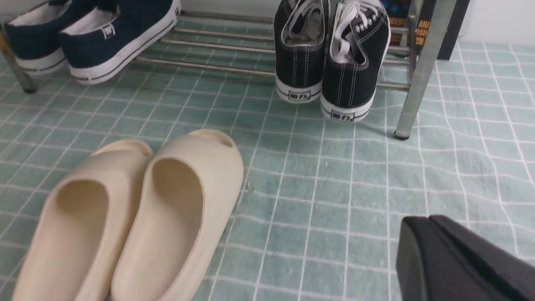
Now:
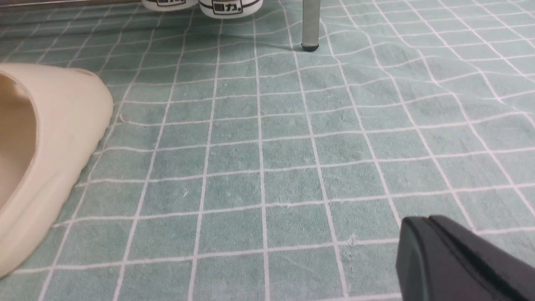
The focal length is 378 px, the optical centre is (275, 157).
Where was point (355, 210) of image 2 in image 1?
out of view
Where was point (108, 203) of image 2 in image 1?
[239, 266]
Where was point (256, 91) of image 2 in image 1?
[349, 178]
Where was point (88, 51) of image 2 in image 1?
[221, 101]
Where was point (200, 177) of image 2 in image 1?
[301, 258]
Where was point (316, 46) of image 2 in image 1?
[407, 137]
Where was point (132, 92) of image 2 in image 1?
[256, 157]
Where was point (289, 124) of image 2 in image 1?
[372, 221]
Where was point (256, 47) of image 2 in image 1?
[355, 128]
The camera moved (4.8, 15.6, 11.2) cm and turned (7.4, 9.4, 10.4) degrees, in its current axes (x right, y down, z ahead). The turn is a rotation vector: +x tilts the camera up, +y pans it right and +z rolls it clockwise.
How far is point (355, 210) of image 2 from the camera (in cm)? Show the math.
Same point in image 1: out of view, so can't triangulate
Depth by eye ~ 28.0 cm
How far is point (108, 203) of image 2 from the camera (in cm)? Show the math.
Same point in image 1: (239, 266)
Lens distortion: small
With the camera's turn undone = (239, 266) rotated by (-7.4, -9.4, -10.4) degrees = (199, 336)
Parallax in y = 336 - 203 = 133 px
Pixels from centre = 336 - 157 = 179 px
Depth = (focal length * move down - pixels from centre * move ahead) / parallax = (378 * 15.6 - 179 * 11.2) / 133 = (5896.8 - 2004.8) / 133 = 3892 / 133 = 29.3 cm
